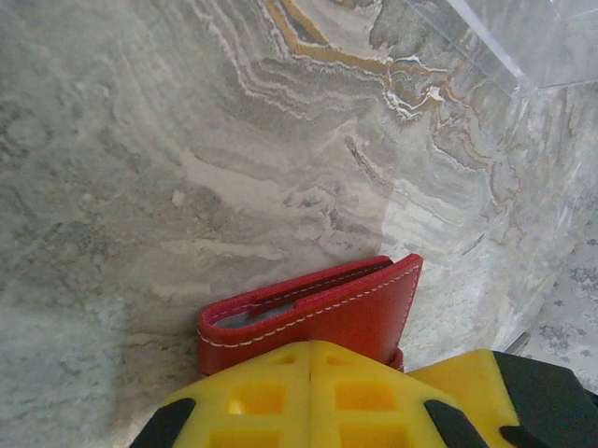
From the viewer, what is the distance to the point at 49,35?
4.5 cm

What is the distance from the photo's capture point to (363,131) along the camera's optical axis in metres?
0.095

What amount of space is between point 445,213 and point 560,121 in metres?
0.126

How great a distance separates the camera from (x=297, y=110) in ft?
0.253

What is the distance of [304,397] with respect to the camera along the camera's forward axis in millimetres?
64

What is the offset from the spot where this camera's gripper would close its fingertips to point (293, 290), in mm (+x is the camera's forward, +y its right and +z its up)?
(5, -4, 17)

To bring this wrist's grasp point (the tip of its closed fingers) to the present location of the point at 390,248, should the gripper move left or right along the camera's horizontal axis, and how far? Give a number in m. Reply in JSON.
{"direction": "right", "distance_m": 0.030}

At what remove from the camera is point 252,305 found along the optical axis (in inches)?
3.52

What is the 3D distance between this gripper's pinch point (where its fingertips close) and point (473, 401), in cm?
5.1

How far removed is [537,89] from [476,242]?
81 mm

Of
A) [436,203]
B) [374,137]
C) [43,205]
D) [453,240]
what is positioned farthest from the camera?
[453,240]

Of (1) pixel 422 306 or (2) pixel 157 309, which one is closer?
(2) pixel 157 309

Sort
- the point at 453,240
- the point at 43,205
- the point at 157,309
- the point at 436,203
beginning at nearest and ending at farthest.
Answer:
the point at 43,205
the point at 157,309
the point at 436,203
the point at 453,240

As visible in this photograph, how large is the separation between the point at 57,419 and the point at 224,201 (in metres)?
0.052

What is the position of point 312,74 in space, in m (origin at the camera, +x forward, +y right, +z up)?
(0.076, 0.002, 0.031)

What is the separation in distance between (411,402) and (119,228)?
58mm

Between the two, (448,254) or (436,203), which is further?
(448,254)

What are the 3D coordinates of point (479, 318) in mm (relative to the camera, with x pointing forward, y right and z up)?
(290, 140, -75)

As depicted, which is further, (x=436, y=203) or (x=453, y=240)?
(x=453, y=240)

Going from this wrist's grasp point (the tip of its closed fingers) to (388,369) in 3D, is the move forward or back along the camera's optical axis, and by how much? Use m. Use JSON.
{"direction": "back", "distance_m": 0.018}

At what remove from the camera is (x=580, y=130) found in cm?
26.3

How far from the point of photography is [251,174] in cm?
7.6

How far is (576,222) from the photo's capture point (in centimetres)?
45.6

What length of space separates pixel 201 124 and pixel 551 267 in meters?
0.530

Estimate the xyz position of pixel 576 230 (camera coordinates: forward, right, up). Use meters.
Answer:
(0.487, 0.366, -0.007)

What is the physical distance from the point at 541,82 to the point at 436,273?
0.322ft

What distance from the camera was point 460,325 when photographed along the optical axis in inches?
10.01
